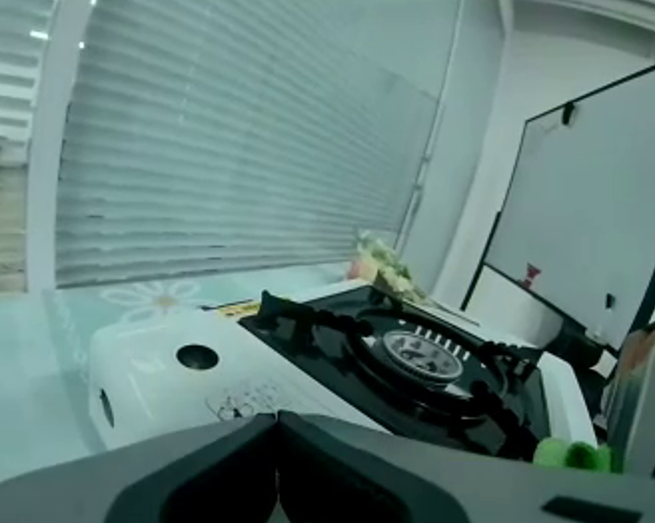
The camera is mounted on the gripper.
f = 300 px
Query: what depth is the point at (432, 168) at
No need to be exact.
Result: 120 cm.
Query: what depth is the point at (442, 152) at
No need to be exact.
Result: 124 cm.
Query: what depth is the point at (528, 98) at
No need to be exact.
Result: 177 cm.
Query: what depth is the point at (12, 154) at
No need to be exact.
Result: 20 cm.
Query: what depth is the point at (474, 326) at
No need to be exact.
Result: 61 cm.
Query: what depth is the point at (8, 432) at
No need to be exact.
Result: 11 cm.
